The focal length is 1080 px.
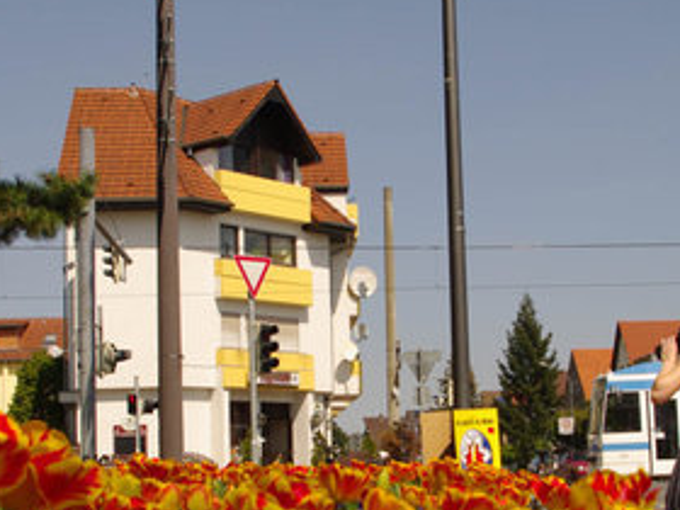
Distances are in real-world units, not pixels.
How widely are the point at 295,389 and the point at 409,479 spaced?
2942cm

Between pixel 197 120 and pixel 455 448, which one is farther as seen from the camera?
pixel 197 120

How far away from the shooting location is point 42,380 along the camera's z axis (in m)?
34.7

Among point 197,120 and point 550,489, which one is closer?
point 550,489

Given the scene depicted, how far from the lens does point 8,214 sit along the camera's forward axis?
39.1 ft

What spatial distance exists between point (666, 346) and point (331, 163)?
116ft

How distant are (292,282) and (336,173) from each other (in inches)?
293

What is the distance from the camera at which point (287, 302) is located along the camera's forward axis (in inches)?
1341

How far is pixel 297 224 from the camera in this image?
35435 mm

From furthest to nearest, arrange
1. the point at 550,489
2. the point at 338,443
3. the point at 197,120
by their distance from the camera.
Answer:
the point at 197,120 → the point at 338,443 → the point at 550,489

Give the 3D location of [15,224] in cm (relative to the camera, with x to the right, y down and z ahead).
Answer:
(-354, -31, 1207)

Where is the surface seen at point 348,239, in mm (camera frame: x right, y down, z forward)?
(327, -514, 38362)

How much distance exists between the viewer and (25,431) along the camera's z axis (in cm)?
157

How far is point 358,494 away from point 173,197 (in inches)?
299

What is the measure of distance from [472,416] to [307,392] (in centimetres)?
2537

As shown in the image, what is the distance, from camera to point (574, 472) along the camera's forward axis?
1880 centimetres

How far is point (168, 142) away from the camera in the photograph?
34.6 feet

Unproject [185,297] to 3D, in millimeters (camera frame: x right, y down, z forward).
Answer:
(-4580, 1309, 32491)

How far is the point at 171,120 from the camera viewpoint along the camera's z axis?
1065 centimetres

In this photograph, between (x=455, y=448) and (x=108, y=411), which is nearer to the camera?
(x=455, y=448)

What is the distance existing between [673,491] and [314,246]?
30911 millimetres

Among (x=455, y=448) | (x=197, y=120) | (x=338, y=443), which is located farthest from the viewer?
(x=197, y=120)

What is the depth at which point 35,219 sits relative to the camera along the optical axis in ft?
39.8
